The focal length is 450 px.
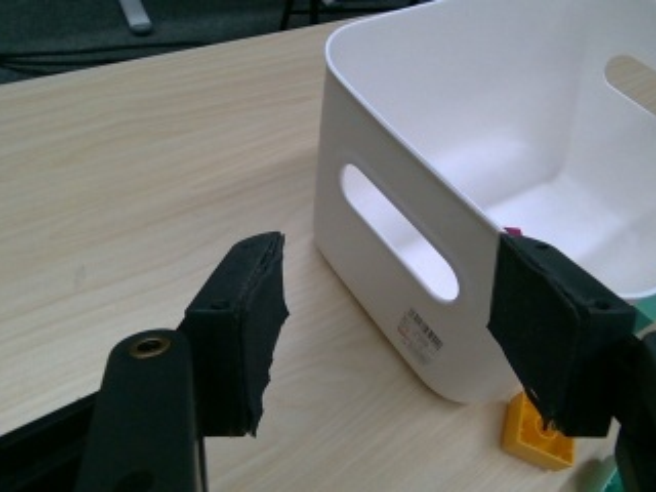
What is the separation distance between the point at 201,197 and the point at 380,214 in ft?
0.441

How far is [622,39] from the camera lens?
1.026 ft

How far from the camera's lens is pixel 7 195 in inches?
12.61

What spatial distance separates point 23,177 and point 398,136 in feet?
0.957

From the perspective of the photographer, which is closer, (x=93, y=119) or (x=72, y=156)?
(x=72, y=156)

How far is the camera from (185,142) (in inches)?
14.53

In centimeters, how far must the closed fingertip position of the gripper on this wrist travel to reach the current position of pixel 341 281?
19.5

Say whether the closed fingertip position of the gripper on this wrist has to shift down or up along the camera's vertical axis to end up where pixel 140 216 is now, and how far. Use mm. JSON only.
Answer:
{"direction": "up", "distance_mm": 29}

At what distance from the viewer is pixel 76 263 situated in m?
0.295

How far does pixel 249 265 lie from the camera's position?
8.9 centimetres

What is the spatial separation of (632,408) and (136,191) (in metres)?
0.335

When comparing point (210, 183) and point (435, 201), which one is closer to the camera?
point (435, 201)

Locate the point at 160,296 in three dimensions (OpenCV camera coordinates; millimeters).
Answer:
(-105, 32, 286)

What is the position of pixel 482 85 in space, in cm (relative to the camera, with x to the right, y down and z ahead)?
(11.9, -12.4, 33.4)

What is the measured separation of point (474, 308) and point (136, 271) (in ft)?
0.711

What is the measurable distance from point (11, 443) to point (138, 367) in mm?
19

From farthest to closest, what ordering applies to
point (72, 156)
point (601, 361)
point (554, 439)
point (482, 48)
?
point (72, 156)
point (482, 48)
point (554, 439)
point (601, 361)

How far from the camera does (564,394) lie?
7.0 centimetres

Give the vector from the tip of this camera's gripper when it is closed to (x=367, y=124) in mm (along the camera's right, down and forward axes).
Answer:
(1, -60, 77)

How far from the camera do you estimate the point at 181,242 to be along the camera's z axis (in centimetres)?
31.2

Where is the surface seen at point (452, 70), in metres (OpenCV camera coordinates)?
(0.085, -0.119, 0.298)

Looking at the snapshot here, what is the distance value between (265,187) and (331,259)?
0.304ft

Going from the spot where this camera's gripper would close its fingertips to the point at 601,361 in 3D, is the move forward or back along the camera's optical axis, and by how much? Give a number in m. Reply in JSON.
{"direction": "back", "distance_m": 0.047}

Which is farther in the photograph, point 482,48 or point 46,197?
point 46,197

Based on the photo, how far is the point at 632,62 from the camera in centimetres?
53.7

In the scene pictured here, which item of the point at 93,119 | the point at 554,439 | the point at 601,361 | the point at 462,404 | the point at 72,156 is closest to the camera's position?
the point at 601,361

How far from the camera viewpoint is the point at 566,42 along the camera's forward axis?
1.095ft
